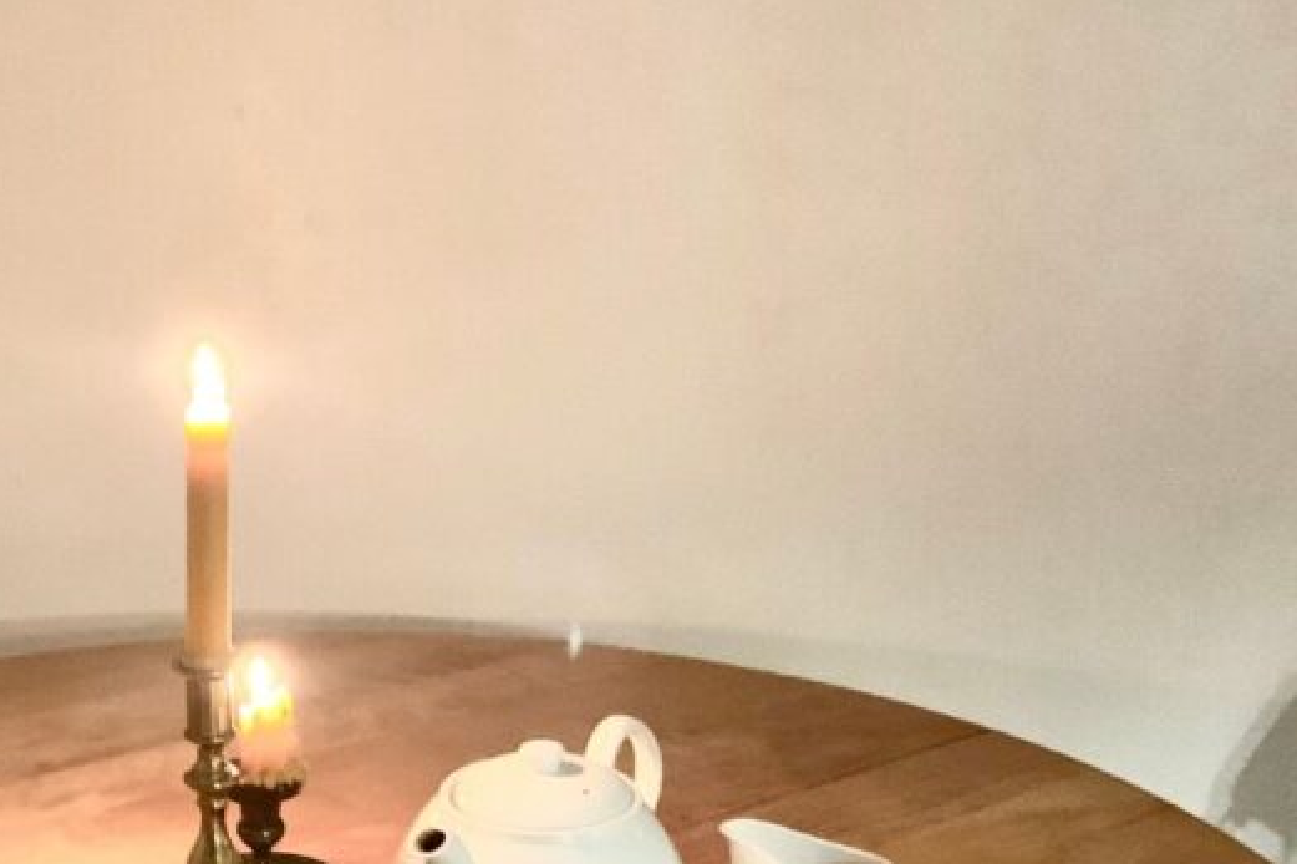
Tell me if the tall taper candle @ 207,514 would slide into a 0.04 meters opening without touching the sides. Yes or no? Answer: yes
